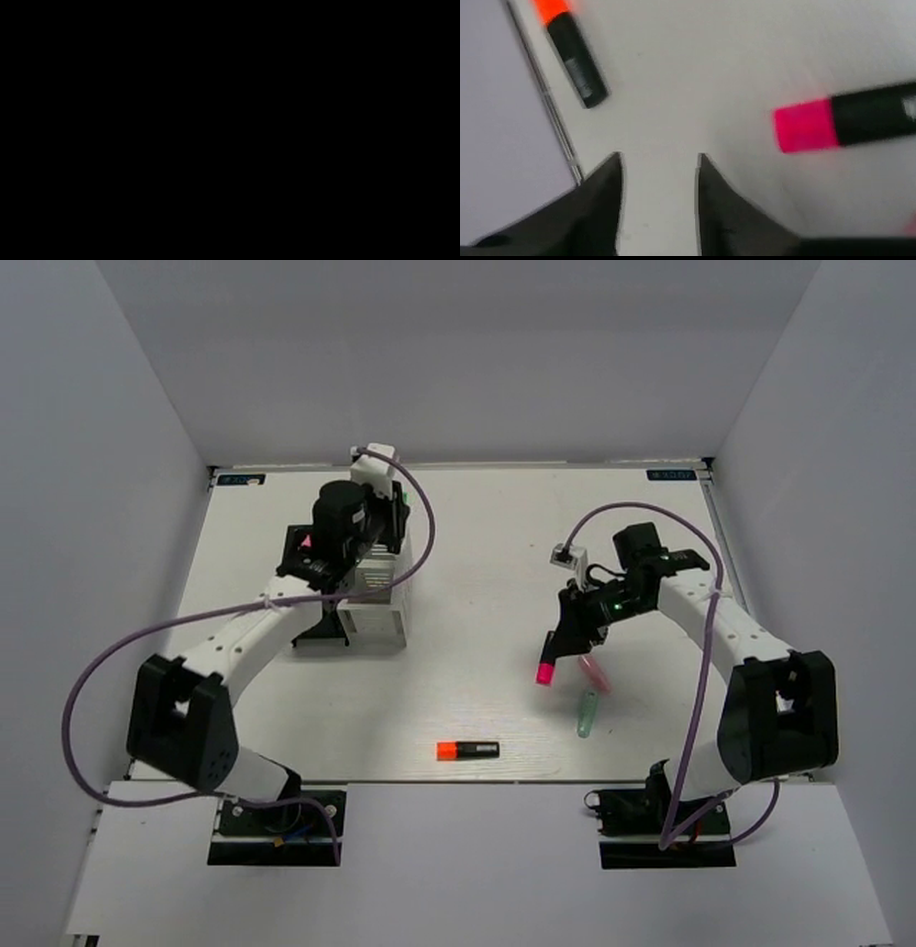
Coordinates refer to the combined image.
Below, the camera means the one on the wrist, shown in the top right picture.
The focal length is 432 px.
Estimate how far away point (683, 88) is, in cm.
28.8
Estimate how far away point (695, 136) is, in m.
0.29
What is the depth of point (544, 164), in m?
0.38
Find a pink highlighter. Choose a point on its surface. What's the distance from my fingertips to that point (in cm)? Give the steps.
Where the fingertips would meet: pixel (659, 163), depth ≈ 14.9 cm
Pink highlighter: pixel (887, 112), depth ≈ 20.5 cm
Forward = object depth - fingertip depth = 20.5 - 14.9 = 5.6 cm
Right of the fingertips ≈ 10.6 cm
Down from the fingertips ≈ -1.8 cm
Total distance = sqrt(forward^2 + right^2 + down^2) = sqrt(5.6^2 + 10.6^2 + (-1.8)^2) = 12.1 cm
